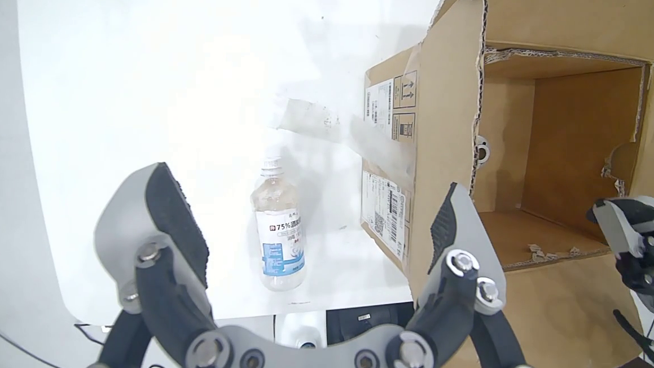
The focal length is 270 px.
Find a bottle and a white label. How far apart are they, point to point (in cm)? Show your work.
Bottle: pixel (275, 197), depth ≈ 35.2 cm
White label: pixel (278, 228), depth ≈ 35.1 cm
Offset in the image plane ≈ 4.1 cm
Depth offset = 35.2 - 35.1 = 0.1 cm
Distance = √(offset in the image plane² + depth offset²) = √(4.1² + 0.1²) = 4.1 cm
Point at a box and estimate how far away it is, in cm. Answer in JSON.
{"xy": [561, 7], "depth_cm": 22.1}
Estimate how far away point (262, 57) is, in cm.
36.3
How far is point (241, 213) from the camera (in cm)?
40.1
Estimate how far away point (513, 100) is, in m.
0.428
